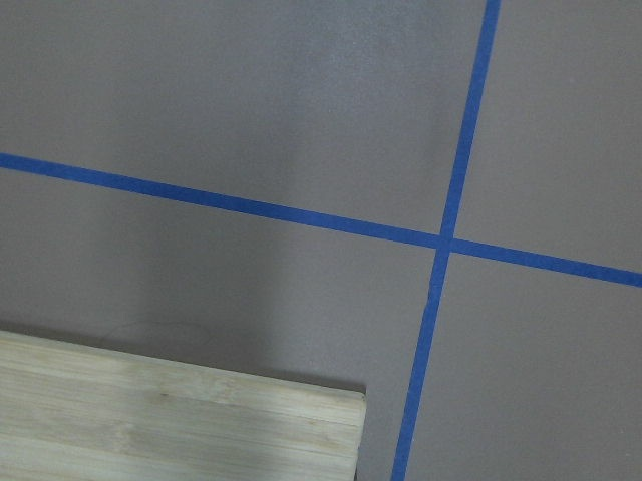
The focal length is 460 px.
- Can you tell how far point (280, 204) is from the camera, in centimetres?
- Approximately 32.7 cm.
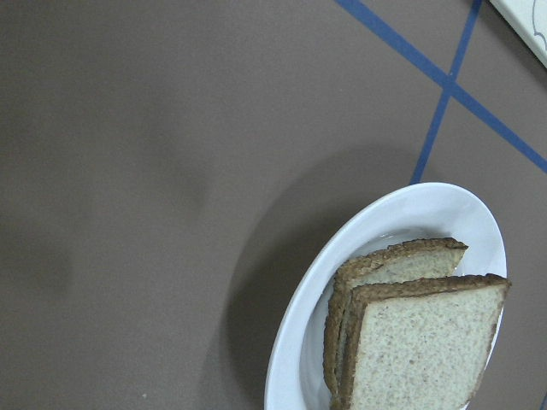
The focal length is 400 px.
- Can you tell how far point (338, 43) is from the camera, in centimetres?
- Approximately 22.4 cm.
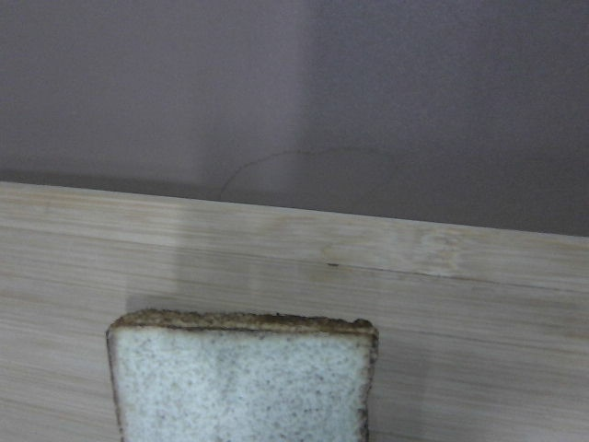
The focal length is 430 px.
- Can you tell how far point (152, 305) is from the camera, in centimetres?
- Approximately 18.6 cm.
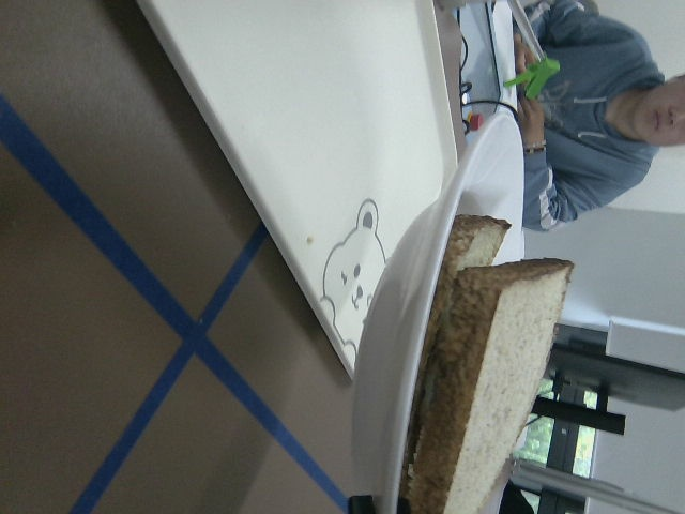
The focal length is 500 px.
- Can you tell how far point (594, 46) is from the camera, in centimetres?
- Approximately 132.3 cm.
